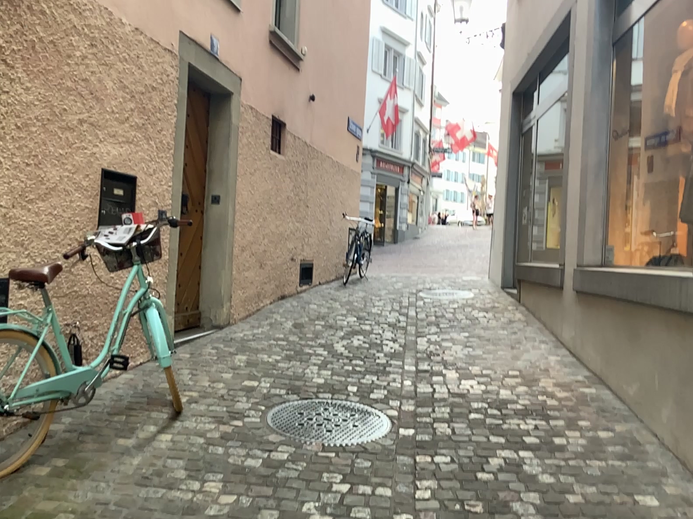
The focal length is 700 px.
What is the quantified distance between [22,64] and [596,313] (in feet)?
12.9

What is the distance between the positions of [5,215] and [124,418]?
3.91ft

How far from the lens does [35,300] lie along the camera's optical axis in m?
3.35

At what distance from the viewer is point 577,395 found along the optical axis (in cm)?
443

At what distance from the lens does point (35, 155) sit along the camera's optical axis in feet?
11.5

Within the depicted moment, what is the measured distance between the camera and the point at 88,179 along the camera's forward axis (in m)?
4.00

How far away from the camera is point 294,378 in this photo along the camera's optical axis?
15.3 feet

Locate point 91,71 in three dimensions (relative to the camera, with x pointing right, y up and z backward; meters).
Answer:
(-1.44, 1.07, -3.95)

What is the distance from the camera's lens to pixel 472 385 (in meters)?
4.66

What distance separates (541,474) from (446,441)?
0.56 m

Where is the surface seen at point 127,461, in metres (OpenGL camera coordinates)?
(-0.98, -0.91, -3.19)

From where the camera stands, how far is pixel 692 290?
3.30 meters

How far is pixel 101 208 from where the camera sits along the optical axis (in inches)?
161

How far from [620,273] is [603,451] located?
1.32 m

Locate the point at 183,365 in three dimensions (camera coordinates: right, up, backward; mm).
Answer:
(-1131, -738, -4895)

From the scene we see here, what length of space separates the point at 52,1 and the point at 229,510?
2.63 m

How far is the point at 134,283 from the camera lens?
12.1 feet
